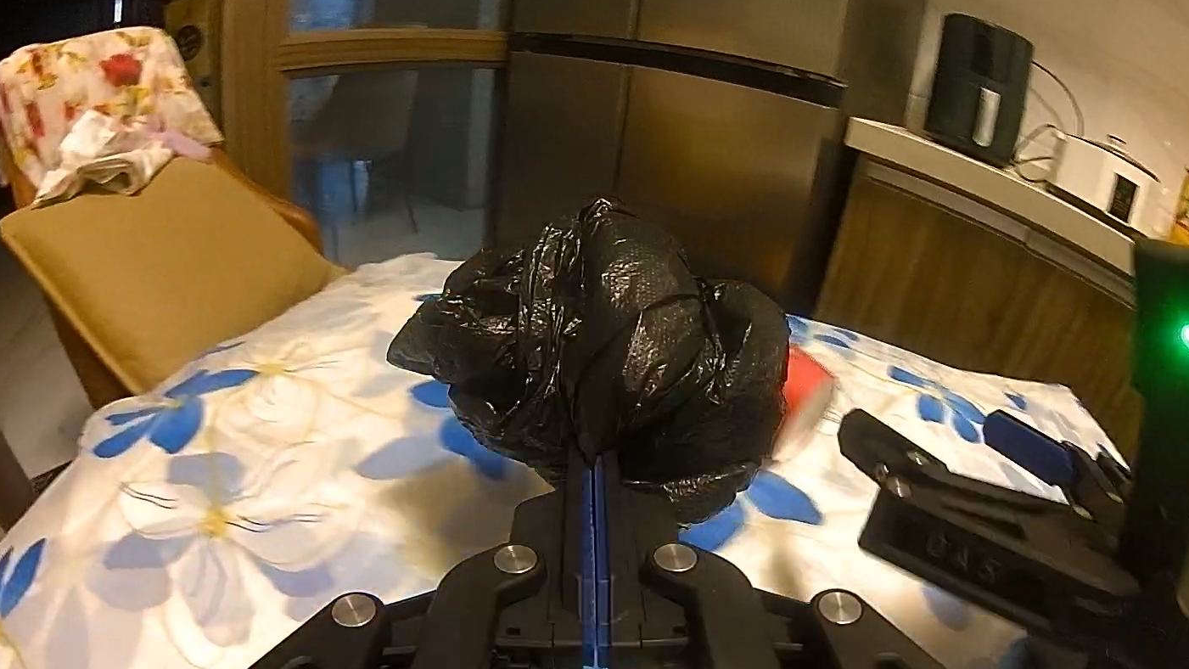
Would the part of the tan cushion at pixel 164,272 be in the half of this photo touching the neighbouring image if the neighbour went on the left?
yes
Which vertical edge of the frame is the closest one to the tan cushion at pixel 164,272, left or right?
left
